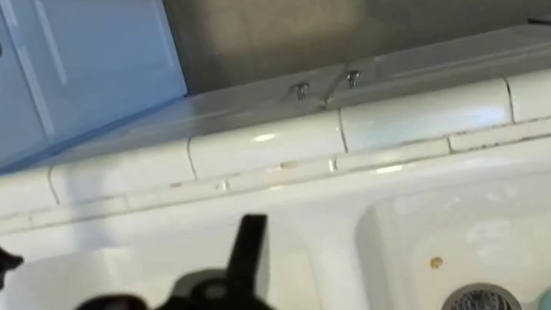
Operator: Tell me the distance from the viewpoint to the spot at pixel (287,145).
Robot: roughly 57 centimeters
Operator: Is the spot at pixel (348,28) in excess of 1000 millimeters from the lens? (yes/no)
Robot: yes
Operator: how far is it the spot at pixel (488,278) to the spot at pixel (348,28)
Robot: roughly 81 centimeters
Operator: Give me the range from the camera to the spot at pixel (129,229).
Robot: roughly 63 centimeters
